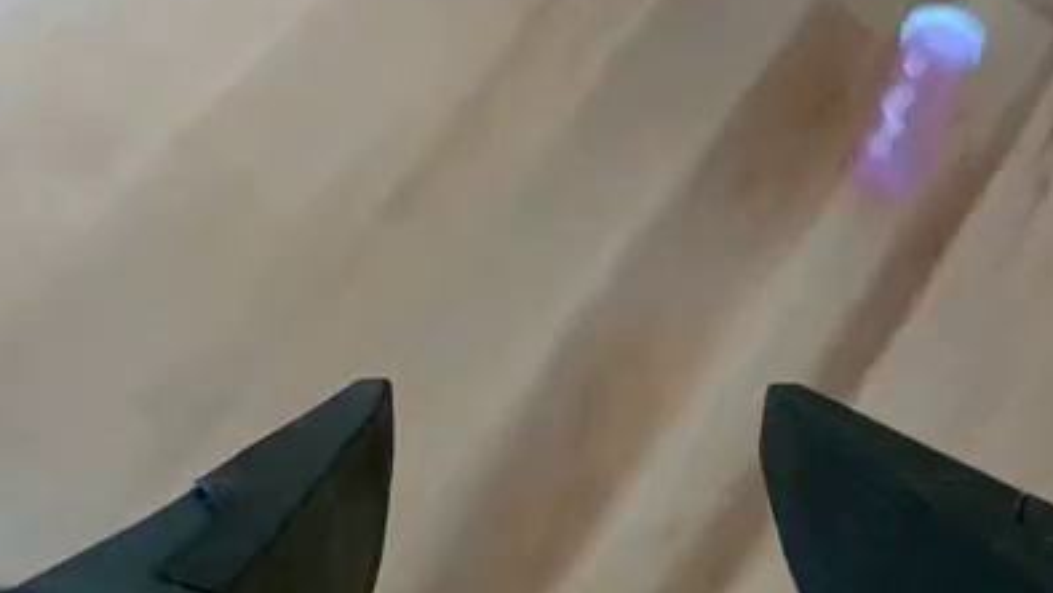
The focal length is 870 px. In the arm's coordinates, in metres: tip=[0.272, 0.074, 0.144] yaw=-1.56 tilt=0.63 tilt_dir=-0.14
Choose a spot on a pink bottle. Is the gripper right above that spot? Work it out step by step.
Pink bottle: pixel (942, 54)
Going straight down, the gripper lands at: (493, 478)
Gap right in the picture ≈ 0.153 m
Gap up in the picture ≈ 0.141 m
Picture right, in the arm's axes = (cos(yaw), sin(yaw)) = (cos(-1.56), sin(-1.56)) = (0.011, -1.000)
Picture up, in the arm's axes = (-sin(yaw), cos(yaw)) = (1.000, 0.011)
Move = gap right × picture right + gap up × picture up = 0.153 × (0.011, -1.000) + 0.141 × (1.000, 0.011) = (0.143, -0.151) m
New position = tip + move = (0.272, 0.074) + (0.143, -0.151) = (0.415, -0.077) m
Distance to move = √(0.143² + (-0.151)²) = 0.208 m
Lined up (within 0.02 m)? 0.208 ≥ 0.02, so no
